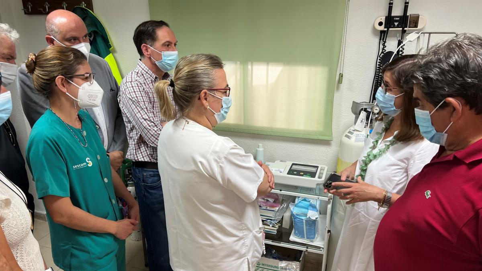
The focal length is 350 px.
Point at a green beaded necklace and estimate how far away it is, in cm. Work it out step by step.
Location: (378, 153)
Edge pixels: (357, 177), (393, 118)
Apparent size = sqrt((393 - 357)^2 + (177 - 118)^2) = 69 px
Real size: about 22.2 cm
Depth = focal length * real size / apparent size = 350 * 22.2 / 69 = 112.6 cm
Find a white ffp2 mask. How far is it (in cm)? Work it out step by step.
Location: (79, 47)
Edge pixels: (50, 36), (89, 51)
Apparent size = sqrt((89 - 50)^2 + (51 - 36)^2) = 42 px
Real size: about 16.0 cm
Depth = focal length * real size / apparent size = 350 * 16.0 / 42 = 133.3 cm
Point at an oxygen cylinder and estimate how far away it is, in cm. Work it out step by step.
Location: (350, 147)
Edge pixels: (338, 172), (365, 127)
Apparent size = sqrt((365 - 338)^2 + (172 - 127)^2) = 52 px
Real size: about 21.4 cm
Depth = focal length * real size / apparent size = 350 * 21.4 / 52 = 144.0 cm
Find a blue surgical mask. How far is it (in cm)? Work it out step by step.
Location: (429, 127)
Edge pixels: (417, 108), (443, 145)
Apparent size = sqrt((443 - 417)^2 + (145 - 108)^2) = 45 px
Real size: about 10.3 cm
Depth = focal length * real size / apparent size = 350 * 10.3 / 45 = 80.1 cm
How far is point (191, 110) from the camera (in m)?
0.917
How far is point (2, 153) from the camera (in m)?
1.396
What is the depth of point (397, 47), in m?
1.390
